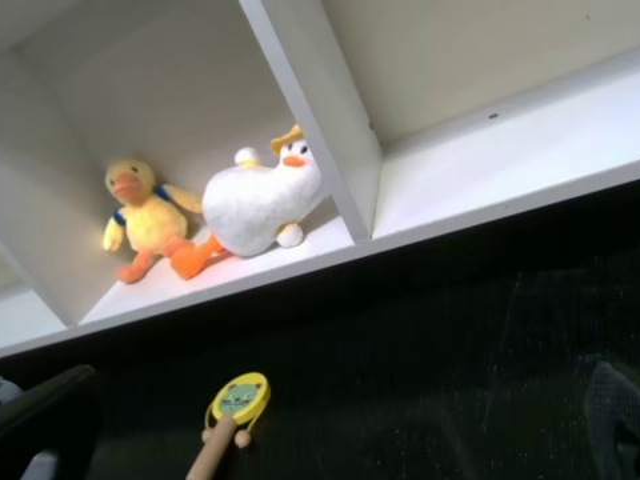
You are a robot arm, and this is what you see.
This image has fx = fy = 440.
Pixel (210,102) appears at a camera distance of 443 mm.
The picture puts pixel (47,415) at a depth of 78 mm.
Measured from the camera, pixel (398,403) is 295 mm away.
